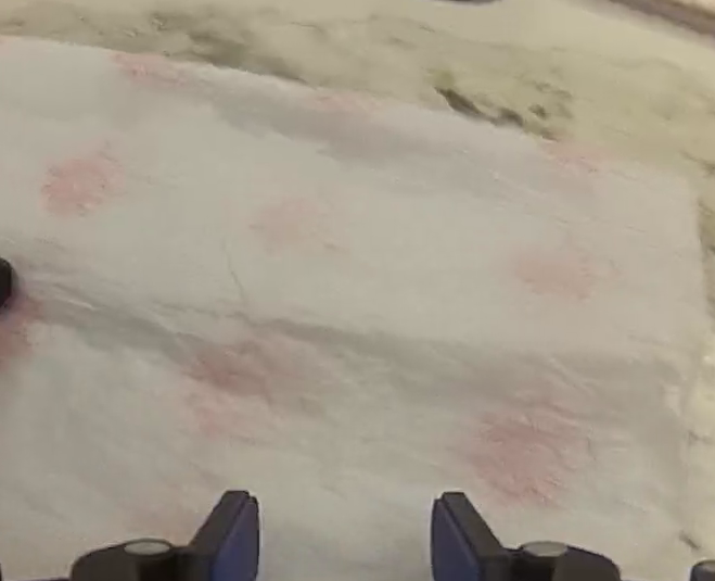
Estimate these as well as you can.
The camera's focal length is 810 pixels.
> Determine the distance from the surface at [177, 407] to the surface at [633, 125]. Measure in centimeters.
About 18.9 centimeters
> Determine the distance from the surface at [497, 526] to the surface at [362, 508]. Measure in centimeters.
About 3.1 centimeters
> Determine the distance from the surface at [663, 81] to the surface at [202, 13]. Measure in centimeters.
About 18.5 centimeters
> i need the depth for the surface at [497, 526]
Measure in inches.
About 7.0 inches
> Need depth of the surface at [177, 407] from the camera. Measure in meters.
About 0.195 meters
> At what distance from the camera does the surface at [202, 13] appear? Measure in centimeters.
About 30.9 centimeters
